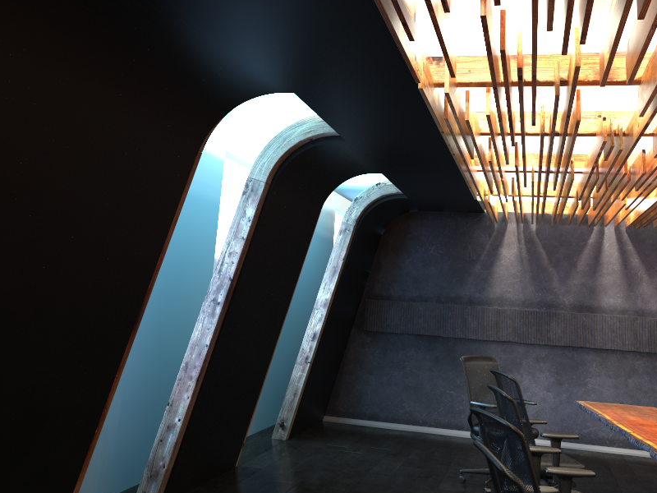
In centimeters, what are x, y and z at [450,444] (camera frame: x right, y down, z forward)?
(156, 249, 975)

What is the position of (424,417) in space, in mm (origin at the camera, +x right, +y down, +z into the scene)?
(1347, 2340, 10567)

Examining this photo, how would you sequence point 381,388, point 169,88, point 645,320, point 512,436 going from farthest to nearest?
point 381,388, point 645,320, point 169,88, point 512,436

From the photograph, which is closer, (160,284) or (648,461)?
(160,284)

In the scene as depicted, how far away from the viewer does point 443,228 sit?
10690 mm

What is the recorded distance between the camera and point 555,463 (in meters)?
5.89

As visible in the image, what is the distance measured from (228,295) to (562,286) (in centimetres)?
570

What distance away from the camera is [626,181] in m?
6.55

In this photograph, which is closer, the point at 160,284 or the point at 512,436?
the point at 512,436

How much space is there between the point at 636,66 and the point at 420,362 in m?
7.65

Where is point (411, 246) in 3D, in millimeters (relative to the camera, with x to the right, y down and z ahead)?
(1234, -2, 10797)

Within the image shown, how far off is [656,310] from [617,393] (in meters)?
1.21

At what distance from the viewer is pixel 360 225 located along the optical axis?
953cm

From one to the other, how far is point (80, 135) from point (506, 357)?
7925mm

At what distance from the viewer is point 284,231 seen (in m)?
6.91

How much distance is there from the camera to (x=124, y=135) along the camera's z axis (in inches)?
158

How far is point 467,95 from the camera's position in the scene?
465 cm

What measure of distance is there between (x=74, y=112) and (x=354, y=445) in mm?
6677

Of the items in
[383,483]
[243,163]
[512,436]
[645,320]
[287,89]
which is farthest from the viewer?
[645,320]

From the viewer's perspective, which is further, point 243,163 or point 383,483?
point 243,163

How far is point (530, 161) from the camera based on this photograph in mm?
7209

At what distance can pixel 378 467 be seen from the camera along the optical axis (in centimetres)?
818

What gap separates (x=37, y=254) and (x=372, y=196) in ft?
19.7
